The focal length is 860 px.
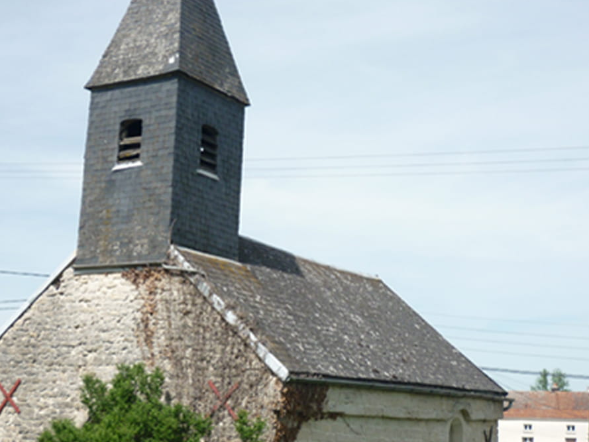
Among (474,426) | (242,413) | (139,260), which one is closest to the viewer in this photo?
(242,413)

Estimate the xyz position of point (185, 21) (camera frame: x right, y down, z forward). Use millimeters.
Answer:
(-2175, -3960, 17158)

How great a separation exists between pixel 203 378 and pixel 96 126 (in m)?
5.85

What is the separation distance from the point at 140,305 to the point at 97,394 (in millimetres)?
1908

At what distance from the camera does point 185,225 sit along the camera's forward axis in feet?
51.9

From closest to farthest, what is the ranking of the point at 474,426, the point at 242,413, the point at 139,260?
the point at 242,413, the point at 139,260, the point at 474,426

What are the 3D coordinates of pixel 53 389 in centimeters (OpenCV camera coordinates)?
(-444, 311, 1570)

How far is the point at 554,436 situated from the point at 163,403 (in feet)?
146

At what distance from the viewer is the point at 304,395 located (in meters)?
13.6

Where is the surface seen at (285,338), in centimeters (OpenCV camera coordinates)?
(-15, 199, 1448)

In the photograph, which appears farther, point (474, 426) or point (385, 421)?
point (474, 426)

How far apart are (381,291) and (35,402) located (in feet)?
32.6

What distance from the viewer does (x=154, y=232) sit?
51.2 ft

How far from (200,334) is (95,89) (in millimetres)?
5827

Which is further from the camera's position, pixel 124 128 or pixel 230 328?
pixel 124 128

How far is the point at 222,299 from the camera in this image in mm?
14328

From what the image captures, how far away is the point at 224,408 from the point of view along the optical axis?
537 inches

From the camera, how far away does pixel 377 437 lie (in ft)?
50.4

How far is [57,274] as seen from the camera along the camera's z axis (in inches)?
643

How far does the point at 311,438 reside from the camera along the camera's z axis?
13.8 metres

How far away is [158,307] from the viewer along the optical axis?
15.0 meters

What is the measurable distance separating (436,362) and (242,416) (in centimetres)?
735

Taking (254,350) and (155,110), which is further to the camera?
(155,110)
